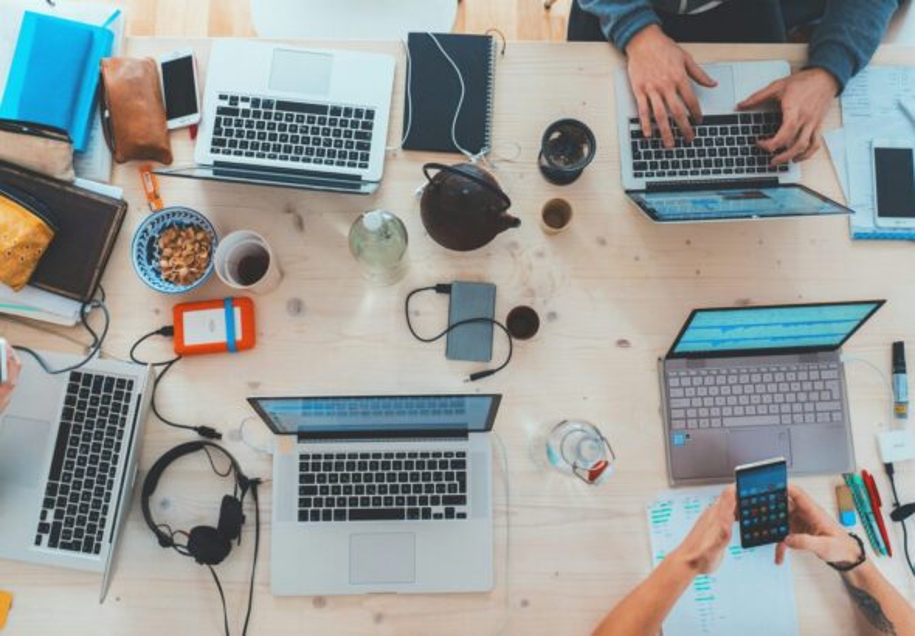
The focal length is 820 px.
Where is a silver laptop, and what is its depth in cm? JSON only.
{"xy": [382, 495], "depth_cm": 130.2}
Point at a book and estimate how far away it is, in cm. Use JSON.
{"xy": [445, 92], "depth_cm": 141.3}
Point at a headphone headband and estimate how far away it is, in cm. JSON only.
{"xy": [162, 469], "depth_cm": 130.5}
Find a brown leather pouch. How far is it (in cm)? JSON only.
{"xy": [134, 110], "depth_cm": 134.9}
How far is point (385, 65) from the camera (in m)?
1.40
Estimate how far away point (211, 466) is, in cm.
132.2
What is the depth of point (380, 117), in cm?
137.6
